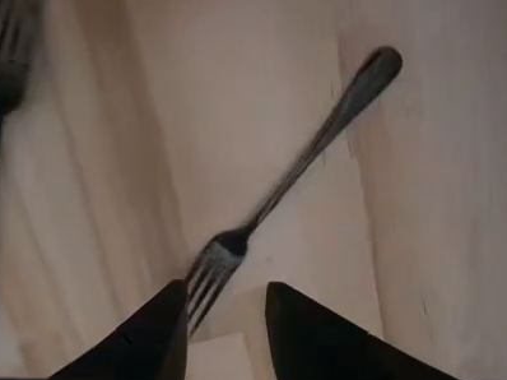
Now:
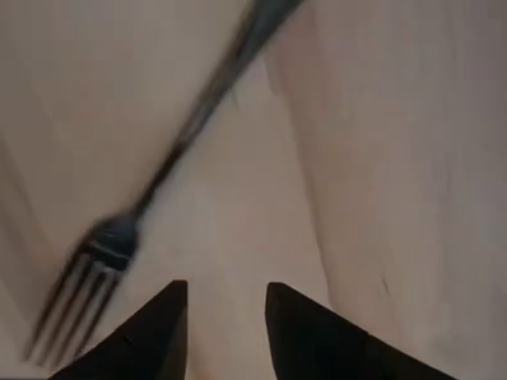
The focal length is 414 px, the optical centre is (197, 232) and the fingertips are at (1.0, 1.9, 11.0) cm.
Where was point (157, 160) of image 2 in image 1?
[265, 194]
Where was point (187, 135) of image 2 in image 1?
[288, 180]
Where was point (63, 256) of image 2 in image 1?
[194, 257]
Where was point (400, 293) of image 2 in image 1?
[438, 318]
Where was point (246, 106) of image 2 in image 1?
[331, 163]
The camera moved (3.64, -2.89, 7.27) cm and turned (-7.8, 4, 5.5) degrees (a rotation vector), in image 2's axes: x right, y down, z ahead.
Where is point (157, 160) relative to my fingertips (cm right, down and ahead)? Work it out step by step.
Same point in image 1: (265, 194)
Lens distortion: small
With the camera's turn undone = (265, 194) rotated by (7.8, -4, -5.5) degrees = (230, 132)
Disparity in x = 230 - 157 = 73 px
Pixels from centre = 230 - 197 = 33 px
Depth = (focal length * move right - pixels from centre * move ahead) / disparity = (414 * 3.64 - 33 * 7.27) / 73 = (1506.96 - 239.91) / 73 = 1267.05 / 73 = 17.4 cm
Right of the camera = (x - centre x) * depth / focal length = (157 - 197) * 17.4 / 414 = -1.7 cm
Down from the camera = (y - centre y) * depth / focal length = (160 - 232) * 17.4 / 414 = -3.0 cm
From the fingertips = (right, down, depth) - fingertips = (-1.7, -3.0, 17.4) - (1.0, 1.9, 11.0) = (-2.7, -4.9, 6.4) cm
If I closed now, would that point be between the fingertips? no
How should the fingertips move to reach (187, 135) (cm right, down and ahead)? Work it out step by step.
Same point in image 1: (288, 180)
Lens distortion: small
With the camera's turn undone = (288, 180) rotated by (7.8, -4, -5.5) degrees = (252, 115)
Disparity in x = 252 - 187 = 65 px
Pixels from centre = 252 - 197 = 55 px
Depth = (focal length * move right - pixels from centre * move ahead) / disparity = (414 * 3.64 - 55 * 7.27) / 65 = (1506.96 - 399.85) / 65 = 1107.11 / 65 = 17.0 cm
Right of the camera = (x - centre x) * depth / focal length = (187 - 197) * 17.0 / 414 = -0.4 cm
Down from the camera = (y - centre y) * depth / focal length = (135 - 232) * 17.0 / 414 = -4.0 cm
From the fingertips = (right, down, depth) - fingertips = (-0.4, -4.0, 17.0) - (1.0, 1.9, 11.0) = (-1.4, -5.9, 6.0) cm
If I closed now, would that point be between the fingertips? no
